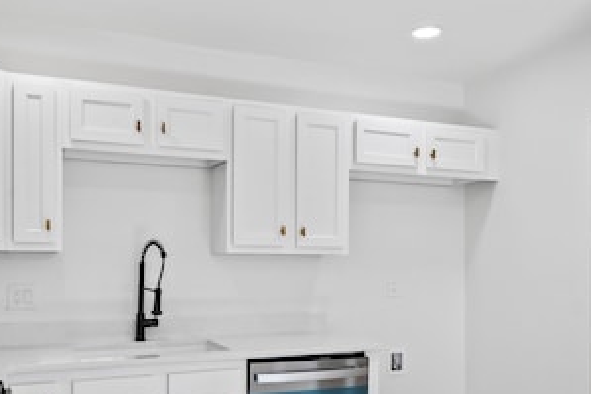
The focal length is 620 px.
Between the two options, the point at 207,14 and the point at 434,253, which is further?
the point at 434,253

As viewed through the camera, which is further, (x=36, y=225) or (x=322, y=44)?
(x=322, y=44)

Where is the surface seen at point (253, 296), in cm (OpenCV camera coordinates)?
(-25, 58, 353)

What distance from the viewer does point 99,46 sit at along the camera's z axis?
3.29m

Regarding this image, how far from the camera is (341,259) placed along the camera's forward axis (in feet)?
12.4

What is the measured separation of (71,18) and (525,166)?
8.53 feet

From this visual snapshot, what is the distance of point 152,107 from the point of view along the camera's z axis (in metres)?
3.04

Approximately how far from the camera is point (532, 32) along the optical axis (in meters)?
3.32

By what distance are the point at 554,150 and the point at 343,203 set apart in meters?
1.20

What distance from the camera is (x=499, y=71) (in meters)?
3.93

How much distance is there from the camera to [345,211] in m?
3.45

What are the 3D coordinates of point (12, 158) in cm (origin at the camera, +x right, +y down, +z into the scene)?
(-125, -16, 275)

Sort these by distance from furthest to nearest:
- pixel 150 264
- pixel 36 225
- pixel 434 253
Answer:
pixel 434 253 > pixel 150 264 > pixel 36 225

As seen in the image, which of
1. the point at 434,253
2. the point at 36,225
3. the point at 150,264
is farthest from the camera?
the point at 434,253

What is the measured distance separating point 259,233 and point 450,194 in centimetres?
154

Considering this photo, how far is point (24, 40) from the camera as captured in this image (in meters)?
3.15

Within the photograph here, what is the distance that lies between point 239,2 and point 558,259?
215 cm

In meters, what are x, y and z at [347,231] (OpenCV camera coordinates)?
(0.29, 0.20, 3.48)

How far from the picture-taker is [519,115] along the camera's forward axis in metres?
3.77

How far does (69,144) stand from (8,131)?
0.26m

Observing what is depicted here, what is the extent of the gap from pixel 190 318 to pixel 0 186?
1.19 m

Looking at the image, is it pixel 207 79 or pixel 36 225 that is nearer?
pixel 36 225

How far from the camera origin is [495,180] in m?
3.87
